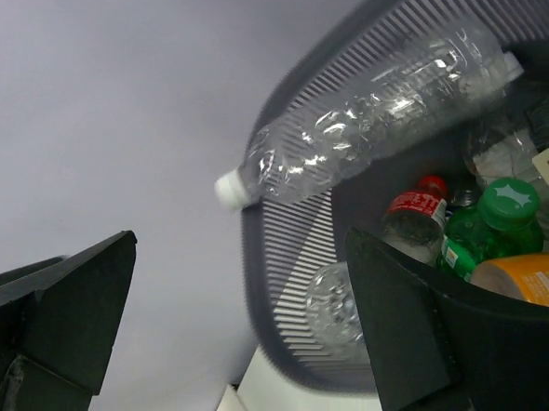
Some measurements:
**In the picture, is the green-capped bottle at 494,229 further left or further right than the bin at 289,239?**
right

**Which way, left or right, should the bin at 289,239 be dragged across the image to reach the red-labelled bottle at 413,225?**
right

